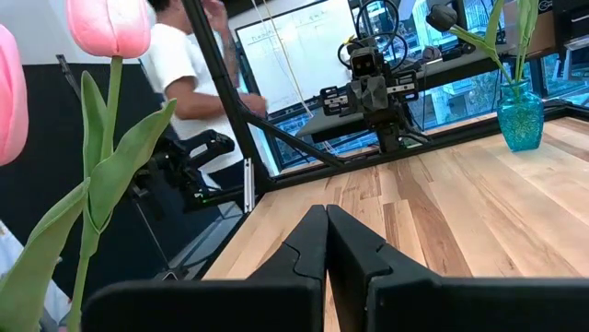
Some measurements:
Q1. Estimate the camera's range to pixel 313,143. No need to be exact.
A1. Around 1.2 meters.

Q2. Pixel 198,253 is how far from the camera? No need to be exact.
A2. Around 2.7 meters.

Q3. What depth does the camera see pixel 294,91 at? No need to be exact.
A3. Around 3.1 meters.

